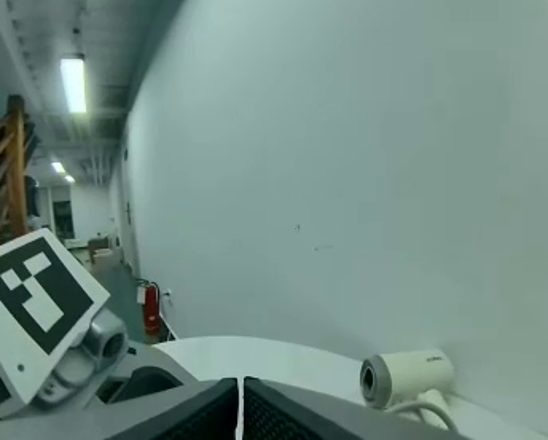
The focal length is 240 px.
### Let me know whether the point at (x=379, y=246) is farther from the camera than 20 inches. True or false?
False.

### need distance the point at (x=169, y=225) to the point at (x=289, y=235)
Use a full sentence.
The Euclidean distance from the point at (x=169, y=225) to the point at (x=289, y=235) measures 39.4 inches.

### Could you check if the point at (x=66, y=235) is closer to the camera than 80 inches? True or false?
False.

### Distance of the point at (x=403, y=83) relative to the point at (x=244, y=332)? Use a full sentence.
As the crow flies, the point at (x=244, y=332) to the point at (x=403, y=83) is 29.6 inches.

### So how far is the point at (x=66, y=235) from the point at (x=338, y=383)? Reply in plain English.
Straight-line distance, the point at (x=66, y=235) to the point at (x=338, y=383): 178.1 inches.

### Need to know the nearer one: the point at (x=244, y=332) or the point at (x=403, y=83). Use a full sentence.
Looking at the point at (x=244, y=332) and the point at (x=403, y=83), what sits nearer the lens is the point at (x=403, y=83).

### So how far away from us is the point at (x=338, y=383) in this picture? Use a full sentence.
The distance from the camera to the point at (x=338, y=383) is 12.7 inches.

